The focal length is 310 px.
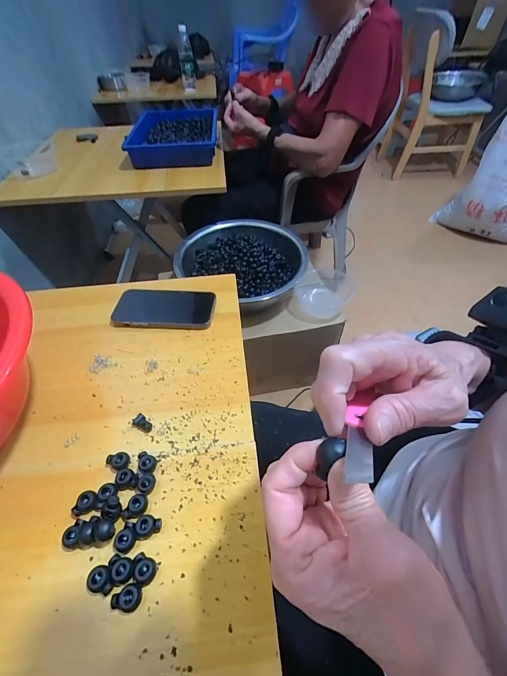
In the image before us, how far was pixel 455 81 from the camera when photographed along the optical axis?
163.8 cm

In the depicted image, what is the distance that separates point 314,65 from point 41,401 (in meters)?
1.07

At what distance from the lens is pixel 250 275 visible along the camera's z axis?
795mm

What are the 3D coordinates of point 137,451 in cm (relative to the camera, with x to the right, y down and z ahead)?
(-12.4, 12.1, 32.5)

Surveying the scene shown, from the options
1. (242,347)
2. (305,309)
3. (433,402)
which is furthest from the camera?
(305,309)

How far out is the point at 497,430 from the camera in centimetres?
20.6

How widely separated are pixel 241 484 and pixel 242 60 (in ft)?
9.10

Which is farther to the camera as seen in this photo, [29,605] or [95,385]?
[95,385]

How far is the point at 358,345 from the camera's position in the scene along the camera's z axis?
0.17 metres

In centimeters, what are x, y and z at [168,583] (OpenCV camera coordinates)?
(-7.0, 20.3, 25.2)

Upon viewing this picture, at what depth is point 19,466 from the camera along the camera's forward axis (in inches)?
12.45

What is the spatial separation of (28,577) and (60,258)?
1.20 metres

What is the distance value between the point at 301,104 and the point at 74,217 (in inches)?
37.43

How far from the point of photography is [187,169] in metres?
0.84

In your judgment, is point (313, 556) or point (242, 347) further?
point (242, 347)

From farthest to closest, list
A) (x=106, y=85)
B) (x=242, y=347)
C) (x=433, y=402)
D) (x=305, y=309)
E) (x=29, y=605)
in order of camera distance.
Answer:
(x=106, y=85), (x=305, y=309), (x=242, y=347), (x=29, y=605), (x=433, y=402)

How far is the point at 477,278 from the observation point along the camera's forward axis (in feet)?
4.37

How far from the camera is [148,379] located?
0.39m

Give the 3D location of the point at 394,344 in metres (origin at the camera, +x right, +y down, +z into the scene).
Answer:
(0.079, 0.004, 0.170)

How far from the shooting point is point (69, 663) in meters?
0.22

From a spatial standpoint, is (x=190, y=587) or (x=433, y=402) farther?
(x=190, y=587)

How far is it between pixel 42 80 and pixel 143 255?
0.64 m

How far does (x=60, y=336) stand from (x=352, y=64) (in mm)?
850
